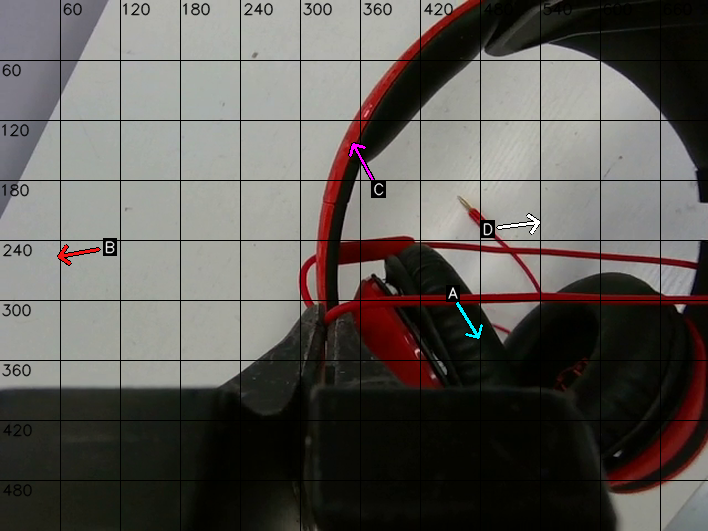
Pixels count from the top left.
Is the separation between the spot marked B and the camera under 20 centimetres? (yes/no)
no
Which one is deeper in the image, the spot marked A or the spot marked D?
the spot marked D
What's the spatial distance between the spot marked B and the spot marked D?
roughly 49.8 centimetres
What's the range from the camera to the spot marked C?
roughly 14.2 centimetres
